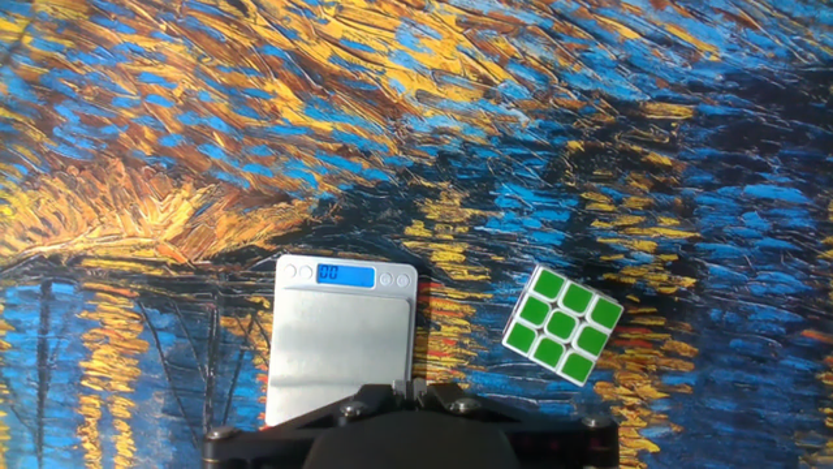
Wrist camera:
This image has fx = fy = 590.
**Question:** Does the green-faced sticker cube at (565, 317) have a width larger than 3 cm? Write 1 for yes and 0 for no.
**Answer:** 1

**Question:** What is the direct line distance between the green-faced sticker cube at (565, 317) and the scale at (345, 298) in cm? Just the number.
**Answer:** 16

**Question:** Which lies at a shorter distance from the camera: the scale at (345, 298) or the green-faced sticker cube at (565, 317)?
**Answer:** green-faced sticker cube

